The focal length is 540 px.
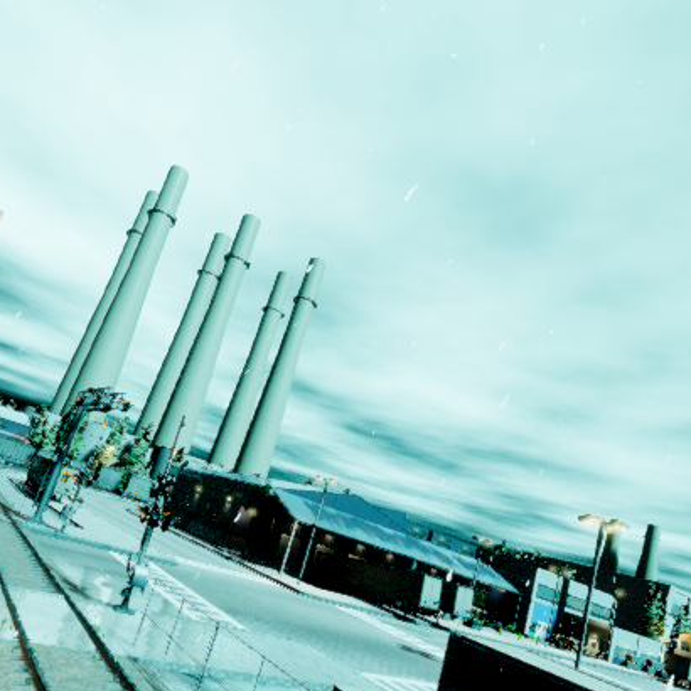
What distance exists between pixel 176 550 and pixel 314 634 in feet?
71.5

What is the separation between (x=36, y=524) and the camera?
30.1 metres

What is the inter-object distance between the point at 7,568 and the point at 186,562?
21403mm

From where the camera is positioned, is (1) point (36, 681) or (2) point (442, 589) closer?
(1) point (36, 681)

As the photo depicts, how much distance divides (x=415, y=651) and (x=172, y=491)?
2010 inches

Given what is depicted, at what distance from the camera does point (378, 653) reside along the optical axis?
27.4 m

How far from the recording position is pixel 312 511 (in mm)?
55287

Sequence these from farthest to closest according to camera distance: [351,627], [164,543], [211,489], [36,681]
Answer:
[211,489]
[164,543]
[351,627]
[36,681]

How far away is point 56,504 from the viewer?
152 ft

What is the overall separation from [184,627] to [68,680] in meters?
8.22

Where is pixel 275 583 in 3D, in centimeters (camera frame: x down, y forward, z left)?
(2034, 4305, 601)

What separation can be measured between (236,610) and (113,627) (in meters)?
11.9

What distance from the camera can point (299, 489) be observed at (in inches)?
2277

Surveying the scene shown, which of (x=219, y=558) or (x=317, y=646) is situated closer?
(x=317, y=646)

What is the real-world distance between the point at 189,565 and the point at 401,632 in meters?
16.5

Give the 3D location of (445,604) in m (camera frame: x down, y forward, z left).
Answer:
(24.67, 49.69, -9.21)

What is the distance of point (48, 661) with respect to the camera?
36.5 ft

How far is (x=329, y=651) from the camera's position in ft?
78.0

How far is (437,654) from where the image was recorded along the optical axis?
1322 inches

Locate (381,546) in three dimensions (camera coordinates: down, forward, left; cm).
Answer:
(2204, 5671, -365)

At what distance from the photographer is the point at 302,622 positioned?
28.9 m

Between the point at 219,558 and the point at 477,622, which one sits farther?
the point at 477,622

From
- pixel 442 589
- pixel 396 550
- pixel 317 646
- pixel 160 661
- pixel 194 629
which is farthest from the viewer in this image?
pixel 396 550
